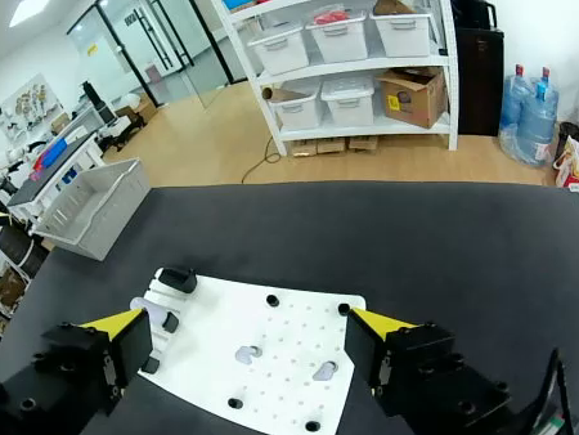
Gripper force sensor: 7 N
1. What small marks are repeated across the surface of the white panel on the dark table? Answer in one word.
Dots
2. Please estimate how far point 265,425 lies from the board @ 286,335. No need to be exact.
Roughly 98 mm
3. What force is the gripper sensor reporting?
The gripper sensor is reporting a force of 7 N.
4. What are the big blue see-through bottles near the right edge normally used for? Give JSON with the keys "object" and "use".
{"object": "large blue bottles", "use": "holding drinking water"}
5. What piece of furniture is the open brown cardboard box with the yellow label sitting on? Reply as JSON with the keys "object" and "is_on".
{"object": "cardboard box", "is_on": "white shelf"}
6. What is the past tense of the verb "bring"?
It is "brought"
